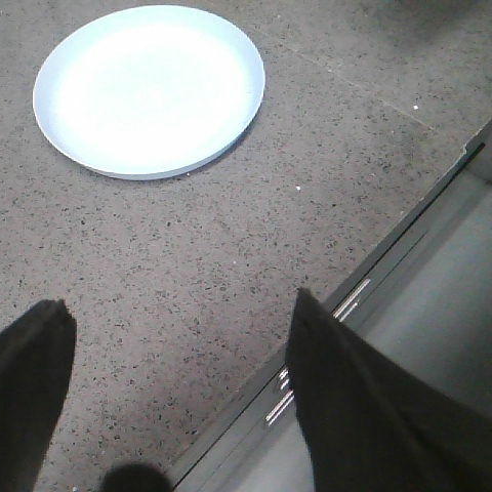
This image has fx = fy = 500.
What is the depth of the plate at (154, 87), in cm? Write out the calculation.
Physical size ~ 18.2 cm
Edges: (33, 92), (262, 92)
Size in the image = 262 - 33 = 229 px
Distance from the camera = focal length * physical size / size in the image = 500 * 18.2 / 229 = 39.7 cm
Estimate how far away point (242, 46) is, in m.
0.41
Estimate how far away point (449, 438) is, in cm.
6.7
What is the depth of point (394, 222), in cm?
33.5
